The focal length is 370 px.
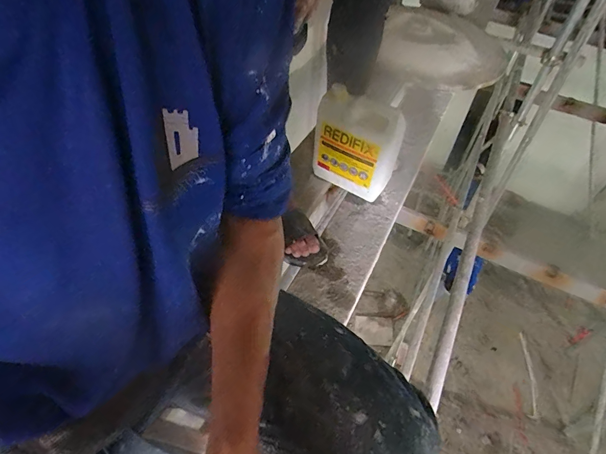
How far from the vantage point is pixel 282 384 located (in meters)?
0.361

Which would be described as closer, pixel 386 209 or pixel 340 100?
pixel 340 100

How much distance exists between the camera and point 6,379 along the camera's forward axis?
0.972 ft

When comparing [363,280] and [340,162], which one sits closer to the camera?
[363,280]

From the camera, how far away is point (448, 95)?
1.464 metres

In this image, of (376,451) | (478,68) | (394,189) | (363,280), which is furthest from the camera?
(478,68)

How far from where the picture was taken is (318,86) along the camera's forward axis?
2.972 feet

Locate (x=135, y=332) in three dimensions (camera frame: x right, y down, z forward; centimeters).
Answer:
(-13.7, 8.7, 30.7)

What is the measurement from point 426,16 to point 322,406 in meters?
1.833

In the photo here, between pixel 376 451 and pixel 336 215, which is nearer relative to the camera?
pixel 376 451

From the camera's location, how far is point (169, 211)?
0.258 metres

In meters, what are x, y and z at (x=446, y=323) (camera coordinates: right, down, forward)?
(0.454, 0.304, 1.184)

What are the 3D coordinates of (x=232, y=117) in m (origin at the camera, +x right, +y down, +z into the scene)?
(-0.047, -0.074, 0.252)

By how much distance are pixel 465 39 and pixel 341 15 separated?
1.176 m

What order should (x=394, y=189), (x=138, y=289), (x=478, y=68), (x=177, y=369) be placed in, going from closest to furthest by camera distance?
(x=138, y=289) → (x=177, y=369) → (x=394, y=189) → (x=478, y=68)

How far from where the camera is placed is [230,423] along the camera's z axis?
0.283 metres

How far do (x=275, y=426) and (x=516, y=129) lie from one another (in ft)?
9.003

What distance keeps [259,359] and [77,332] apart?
143 mm

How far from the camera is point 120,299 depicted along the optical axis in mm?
280

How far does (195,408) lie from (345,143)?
27.60 inches

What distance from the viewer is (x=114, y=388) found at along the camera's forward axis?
33.0cm

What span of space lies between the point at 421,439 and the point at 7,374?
0.342m

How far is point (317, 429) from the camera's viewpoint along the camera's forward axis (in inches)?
13.26
